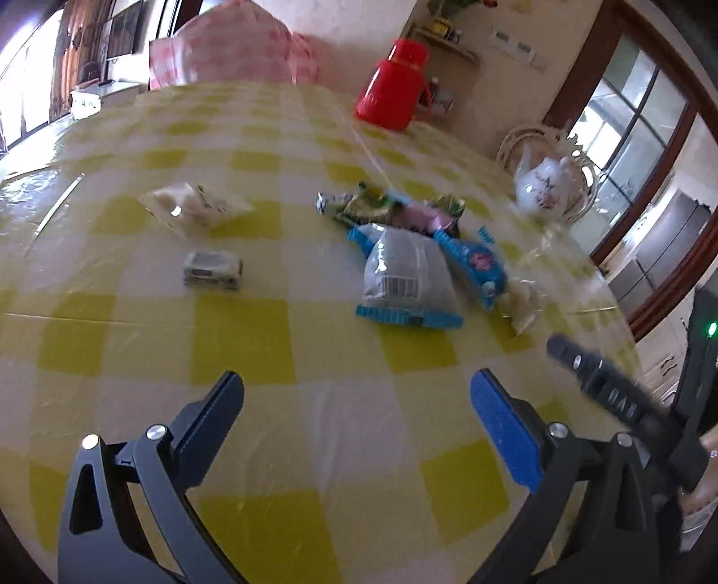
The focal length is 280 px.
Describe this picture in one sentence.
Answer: A gripper reaches over a table with several small wrapped items on it, with a red jug and a teapot farther back in a home interior.
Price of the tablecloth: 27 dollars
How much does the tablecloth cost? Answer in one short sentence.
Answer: The tablecloth costs 27 dollars.
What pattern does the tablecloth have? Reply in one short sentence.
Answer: It has a yellow and white checked pattern.
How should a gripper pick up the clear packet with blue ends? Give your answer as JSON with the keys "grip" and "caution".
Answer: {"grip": "Close gently around the middle of the packet", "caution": "Avoid squeezing hard, which could crush the contents or tear the wrapper"}
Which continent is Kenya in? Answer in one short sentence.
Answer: Kenya is in Africa.
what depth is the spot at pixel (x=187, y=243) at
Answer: about 16.9 cm
